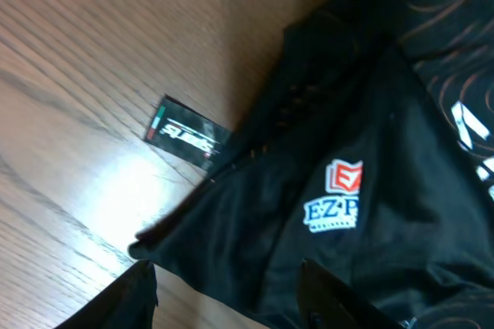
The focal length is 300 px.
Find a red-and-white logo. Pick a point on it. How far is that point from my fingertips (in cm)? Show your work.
Where the fingertips would meet: at (223, 274), depth ≈ 9.5 cm
Red-and-white logo: at (342, 172), depth ≈ 19.8 cm
Ahead = object depth − fingertip depth = 19.8 − 9.5 = 10.3 cm
Right of the fingertips ≈ 7.7 cm
Down from the fingertips ≈ -3.1 cm
Distance = √(ahead² + right² + down²) = √(10.3² + 7.7² + (-3.1)²) = 13.2 cm
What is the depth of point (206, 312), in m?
0.224
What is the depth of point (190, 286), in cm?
21.8
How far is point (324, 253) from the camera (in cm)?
21.2
